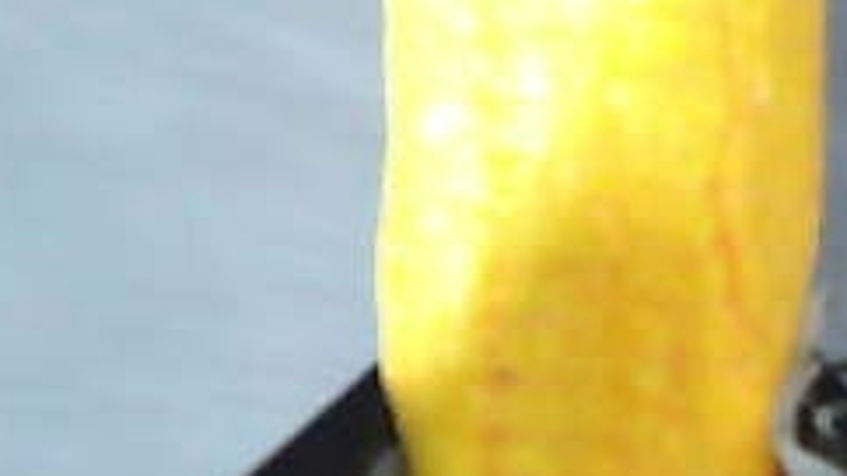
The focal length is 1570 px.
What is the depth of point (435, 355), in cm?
11.0
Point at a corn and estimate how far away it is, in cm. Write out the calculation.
Location: (600, 208)
Opposite edges: (383, 211), (817, 211)
Size in pixels = 817 − 383 = 434 px
Physical size ≈ 3.2 cm
Distance from the camera = focal length × physical size ÷ size in pixels = 1570 × 3.2 ÷ 434 = 11.6 cm
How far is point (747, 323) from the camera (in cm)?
11.0
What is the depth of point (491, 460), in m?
0.11
